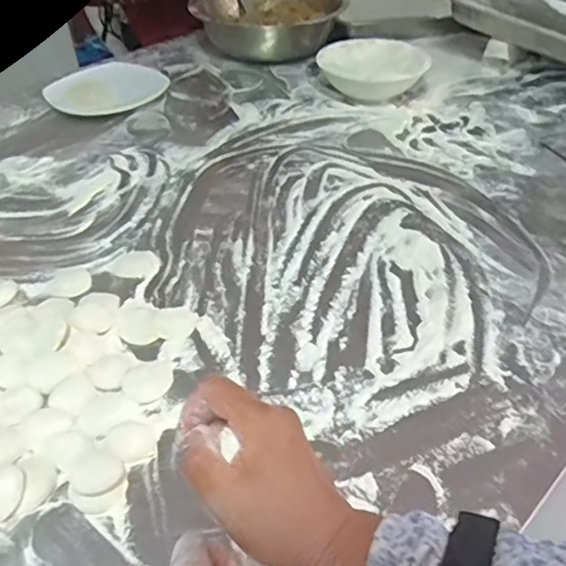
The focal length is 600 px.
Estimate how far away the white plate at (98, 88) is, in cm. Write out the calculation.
Edge pixels: (48, 103), (166, 76)
True size ≈ 20.8 cm
Apparent size = √((166 − 48)² + (103 − 76)²) = 121 px
Distance from the camera = focal length × true size ÷ apparent size = 600 × 20.8 ÷ 121 = 103.1 cm
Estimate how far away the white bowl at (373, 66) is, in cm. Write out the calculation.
Edge pixels: (316, 62), (432, 62)
True size ≈ 18.9 cm
Apparent size = 432 − 316 = 116 px
Distance from the camera = focal length × true size ÷ apparent size = 600 × 18.9 ÷ 116 = 97.8 cm
